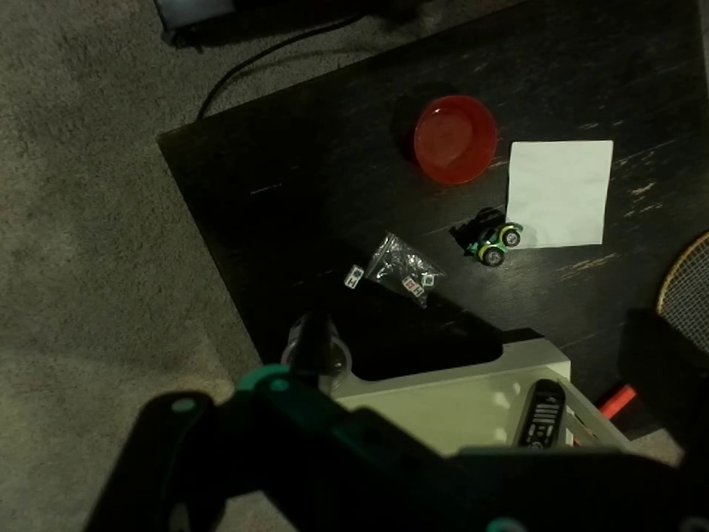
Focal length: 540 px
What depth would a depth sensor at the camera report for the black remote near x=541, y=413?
The camera is 830 millimeters from the black remote near x=541, y=413.
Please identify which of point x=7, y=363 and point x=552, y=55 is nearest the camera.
Point x=552, y=55 is closer to the camera.
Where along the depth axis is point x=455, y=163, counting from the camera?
Its depth is about 804 millimeters.
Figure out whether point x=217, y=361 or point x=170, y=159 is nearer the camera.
Point x=170, y=159 is nearer.
